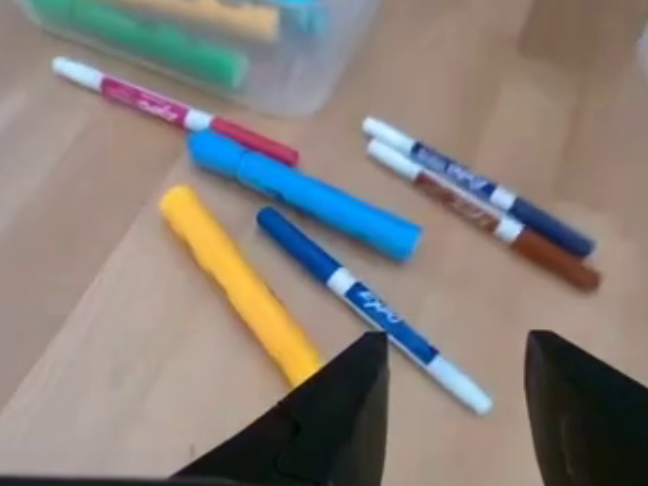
What depth would a depth sensor at the camera report for point column 515, row 398? Reply in plain English.
Looks like 265 mm.

Is point column 454, row 292 in excess of 510 mm from the lens? (Y/N)
N.

What's the distance to point column 639, row 157 from the camera position? Reply in plain English.
It's about 344 mm away.

Point column 517, row 281 is less than 600 mm from camera, true? (Y/N)
Y.

Report the depth value at point column 136, row 260. Reply in plain English.
About 283 mm.

Give me the depth of point column 477, row 360. Reply in plain English.
Its depth is about 272 mm.

Say the depth of point column 647, row 264. Reply in plain English.
Depth: 307 mm.

